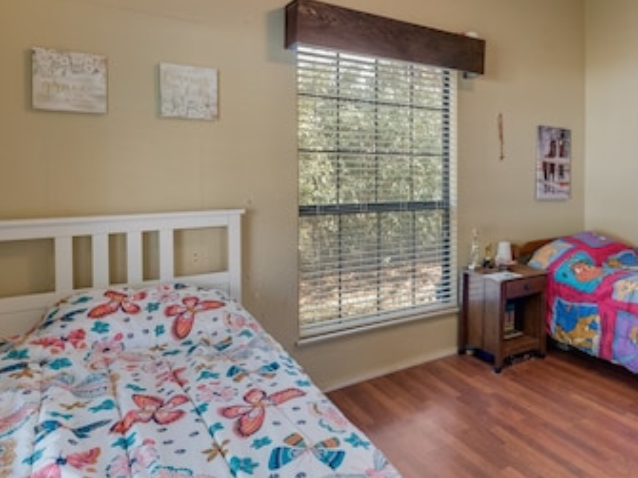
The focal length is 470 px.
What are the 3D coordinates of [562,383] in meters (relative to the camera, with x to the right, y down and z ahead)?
(1.46, 0.85, 2.67)

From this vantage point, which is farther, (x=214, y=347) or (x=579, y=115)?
(x=579, y=115)

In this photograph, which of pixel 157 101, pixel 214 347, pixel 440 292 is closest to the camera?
pixel 214 347

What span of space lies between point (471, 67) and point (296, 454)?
8.24 feet

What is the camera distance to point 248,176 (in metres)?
2.55

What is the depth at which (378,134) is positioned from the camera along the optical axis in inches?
110

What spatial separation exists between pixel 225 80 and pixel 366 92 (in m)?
0.81

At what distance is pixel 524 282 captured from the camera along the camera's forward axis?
114 inches

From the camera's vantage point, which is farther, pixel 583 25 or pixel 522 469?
pixel 583 25

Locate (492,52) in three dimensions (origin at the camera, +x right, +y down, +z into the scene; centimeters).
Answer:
(126, -136, 309)

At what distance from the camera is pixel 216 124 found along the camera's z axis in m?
2.45

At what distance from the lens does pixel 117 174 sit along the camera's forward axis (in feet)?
7.57

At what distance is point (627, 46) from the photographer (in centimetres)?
316

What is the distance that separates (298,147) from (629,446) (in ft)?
7.23

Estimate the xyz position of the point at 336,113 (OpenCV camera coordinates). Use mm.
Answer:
(119, -742, 2681)

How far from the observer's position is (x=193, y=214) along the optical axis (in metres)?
2.39

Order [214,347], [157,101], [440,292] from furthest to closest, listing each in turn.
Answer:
[440,292] → [157,101] → [214,347]

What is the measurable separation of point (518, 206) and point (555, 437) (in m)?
1.69

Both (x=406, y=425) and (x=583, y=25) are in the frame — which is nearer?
(x=406, y=425)

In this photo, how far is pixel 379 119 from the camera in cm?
278

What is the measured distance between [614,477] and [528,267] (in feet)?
5.00

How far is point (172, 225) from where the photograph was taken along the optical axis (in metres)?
2.36

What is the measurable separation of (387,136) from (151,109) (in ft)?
4.25
